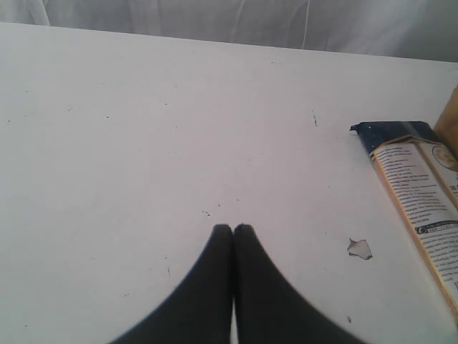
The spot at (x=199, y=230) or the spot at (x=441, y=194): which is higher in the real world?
the spot at (x=441, y=194)

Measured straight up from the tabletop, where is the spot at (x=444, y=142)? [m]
approx. 0.027 metres

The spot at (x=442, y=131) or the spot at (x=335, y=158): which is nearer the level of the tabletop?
the spot at (x=335, y=158)

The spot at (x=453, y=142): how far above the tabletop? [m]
approx. 0.034 metres

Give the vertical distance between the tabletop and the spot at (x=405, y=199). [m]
approx. 0.017 metres

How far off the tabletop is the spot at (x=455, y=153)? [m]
approx. 0.027 metres

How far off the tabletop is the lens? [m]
approx. 0.243 metres

